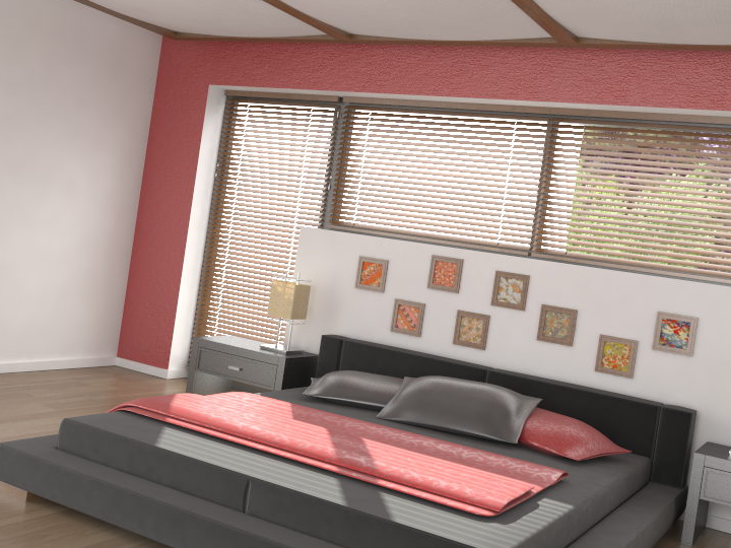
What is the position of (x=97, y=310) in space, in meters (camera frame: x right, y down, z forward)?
(-1.90, 0.26, 6.39)

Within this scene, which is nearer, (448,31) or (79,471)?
(79,471)

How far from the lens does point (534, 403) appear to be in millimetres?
4461

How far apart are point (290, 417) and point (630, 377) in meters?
1.86

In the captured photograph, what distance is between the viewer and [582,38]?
4.73 m

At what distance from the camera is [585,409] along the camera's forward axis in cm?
466

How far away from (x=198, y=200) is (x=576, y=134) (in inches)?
107

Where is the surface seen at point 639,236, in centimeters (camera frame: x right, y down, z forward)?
(153, -21, 503)

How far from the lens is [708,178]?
16.1ft

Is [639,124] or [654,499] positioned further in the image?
[639,124]

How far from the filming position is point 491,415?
14.0 feet

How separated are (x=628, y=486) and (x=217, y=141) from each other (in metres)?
3.81

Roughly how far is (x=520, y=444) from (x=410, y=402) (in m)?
0.56

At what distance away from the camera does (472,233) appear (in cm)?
551

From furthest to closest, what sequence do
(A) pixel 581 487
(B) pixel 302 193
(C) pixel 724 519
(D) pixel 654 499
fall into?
1. (B) pixel 302 193
2. (C) pixel 724 519
3. (D) pixel 654 499
4. (A) pixel 581 487

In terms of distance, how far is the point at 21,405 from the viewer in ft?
16.3

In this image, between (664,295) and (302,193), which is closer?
(664,295)

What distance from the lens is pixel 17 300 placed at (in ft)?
18.9

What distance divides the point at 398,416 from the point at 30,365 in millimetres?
2802

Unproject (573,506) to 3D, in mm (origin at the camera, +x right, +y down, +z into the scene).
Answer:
(760, 853, 3333)

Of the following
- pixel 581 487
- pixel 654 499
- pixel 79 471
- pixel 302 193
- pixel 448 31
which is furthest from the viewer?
pixel 302 193

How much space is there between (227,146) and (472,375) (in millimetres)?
2649

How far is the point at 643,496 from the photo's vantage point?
417 cm
